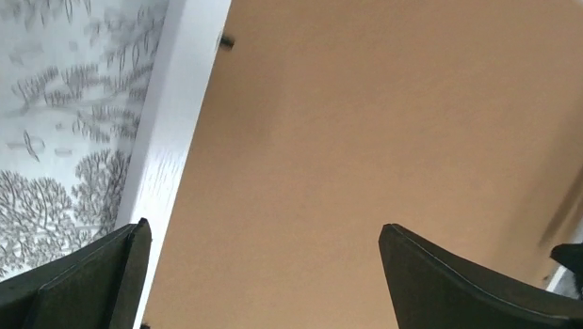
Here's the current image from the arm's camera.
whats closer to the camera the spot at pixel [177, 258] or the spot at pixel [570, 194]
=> The spot at pixel [177, 258].
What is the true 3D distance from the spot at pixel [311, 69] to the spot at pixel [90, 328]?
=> Roughly 162 mm.
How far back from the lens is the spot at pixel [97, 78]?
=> Roughly 171 mm.
